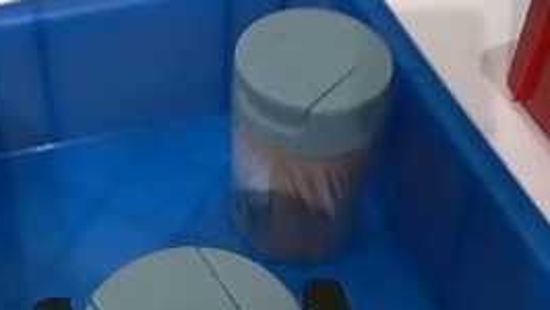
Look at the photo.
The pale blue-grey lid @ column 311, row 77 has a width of 1.8 inches.
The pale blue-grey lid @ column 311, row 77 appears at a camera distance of 9.6 inches.
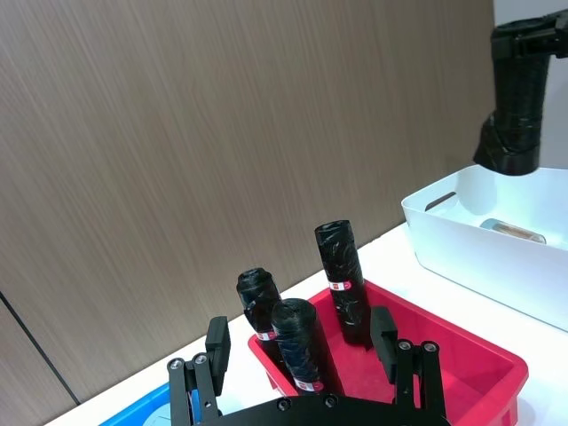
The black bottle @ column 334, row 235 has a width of 1.8 inches.
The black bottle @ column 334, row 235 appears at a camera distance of 16.7 inches.
